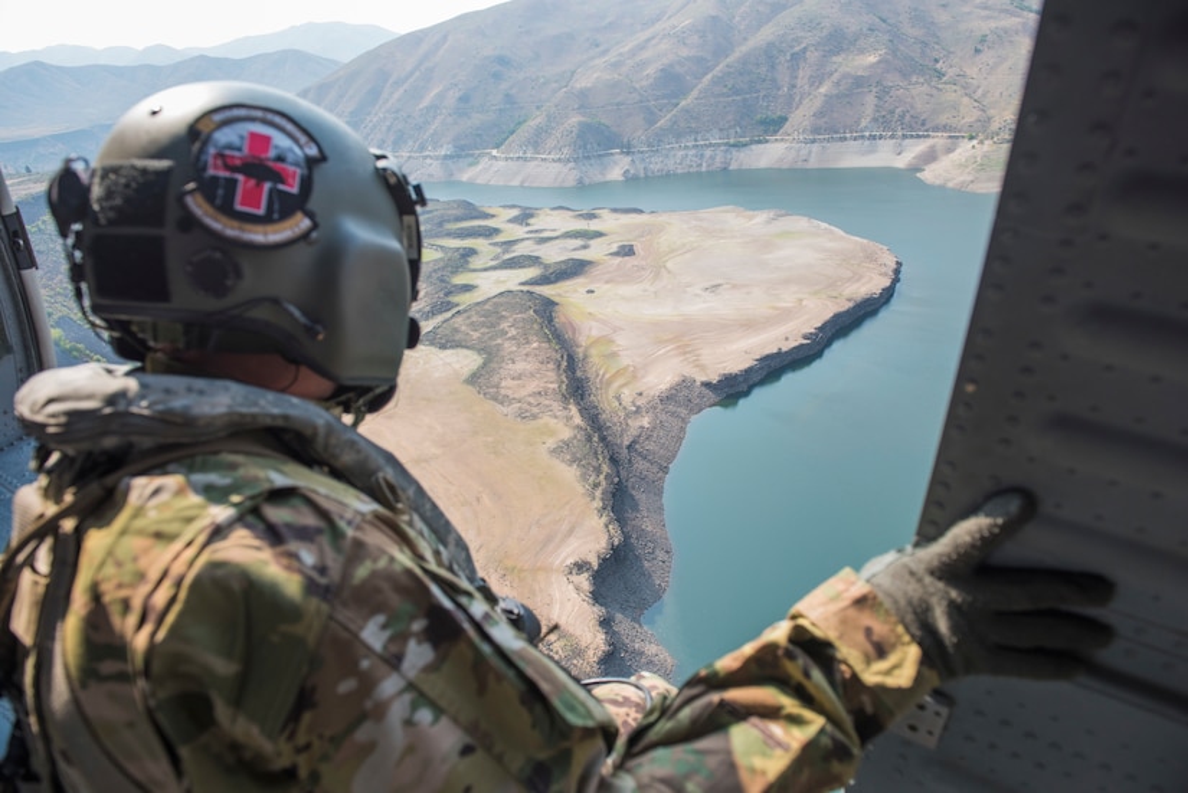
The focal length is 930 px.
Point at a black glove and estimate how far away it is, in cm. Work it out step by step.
Pixel: (990, 600)
Edges: (871, 560), (1110, 638)
Size in the image = sqrt((1110 - 871)^2 + (638 - 560)^2) = 251 px
True size: about 19.2 cm
Depth = focal length * true size / size in the image = 930 * 19.2 / 251 = 71.1 cm
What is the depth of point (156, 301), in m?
0.682
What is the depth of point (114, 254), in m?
0.681
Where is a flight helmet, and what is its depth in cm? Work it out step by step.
Pixel: (246, 235)
Edges: (59, 174), (414, 292)
Size in the image = sqrt((414 - 59)^2 + (292 - 174)^2) = 374 px
True size: about 27.6 cm
Depth = focal length * true size / size in the image = 930 * 27.6 / 374 = 68.6 cm
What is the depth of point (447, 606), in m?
0.641
